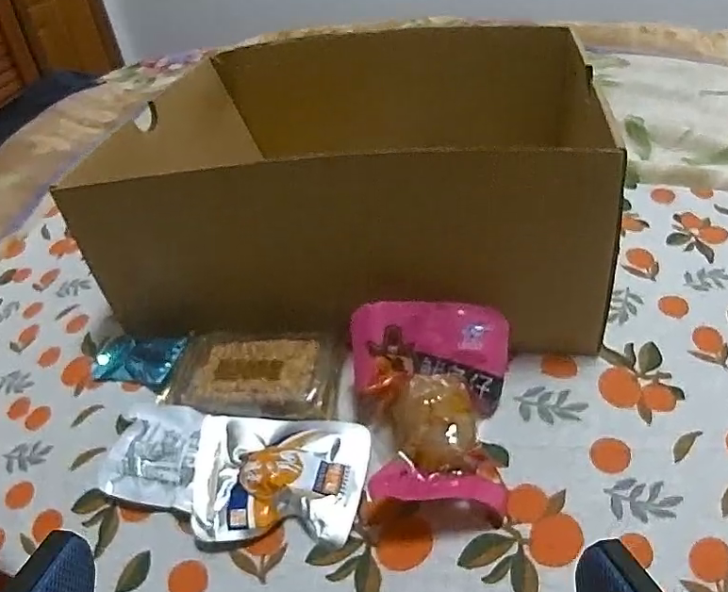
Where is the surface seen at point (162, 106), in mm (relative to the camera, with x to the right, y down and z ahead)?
(-151, -149, 411)

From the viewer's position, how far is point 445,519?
0.24 meters

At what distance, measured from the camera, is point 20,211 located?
1.970 feet

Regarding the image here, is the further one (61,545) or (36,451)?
(36,451)

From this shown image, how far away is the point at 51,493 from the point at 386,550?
19.5 centimetres

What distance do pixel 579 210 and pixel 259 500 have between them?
0.20 meters

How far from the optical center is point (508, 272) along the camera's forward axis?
0.28 metres

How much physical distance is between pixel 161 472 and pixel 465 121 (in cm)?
36.2

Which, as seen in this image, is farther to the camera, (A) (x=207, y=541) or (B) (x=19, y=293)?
(B) (x=19, y=293)

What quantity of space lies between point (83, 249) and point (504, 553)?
0.966 feet

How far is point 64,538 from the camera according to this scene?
0.305ft

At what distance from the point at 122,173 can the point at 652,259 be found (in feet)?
1.19

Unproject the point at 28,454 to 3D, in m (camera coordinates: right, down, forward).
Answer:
(-0.209, 0.094, 0.309)

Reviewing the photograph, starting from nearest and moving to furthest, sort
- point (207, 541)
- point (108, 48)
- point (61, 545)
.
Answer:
point (61, 545)
point (207, 541)
point (108, 48)

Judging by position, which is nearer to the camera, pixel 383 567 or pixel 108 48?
pixel 383 567

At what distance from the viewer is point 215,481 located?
0.856 feet

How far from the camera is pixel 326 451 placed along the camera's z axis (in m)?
0.27

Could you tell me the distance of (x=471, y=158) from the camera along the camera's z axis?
24.4 centimetres

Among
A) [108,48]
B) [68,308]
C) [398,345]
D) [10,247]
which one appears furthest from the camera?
[108,48]

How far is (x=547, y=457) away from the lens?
26.1 centimetres

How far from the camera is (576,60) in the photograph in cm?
35.9

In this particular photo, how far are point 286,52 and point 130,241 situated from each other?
0.24 metres

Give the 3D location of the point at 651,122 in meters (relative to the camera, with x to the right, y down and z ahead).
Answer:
(0.327, -0.207, 0.589)
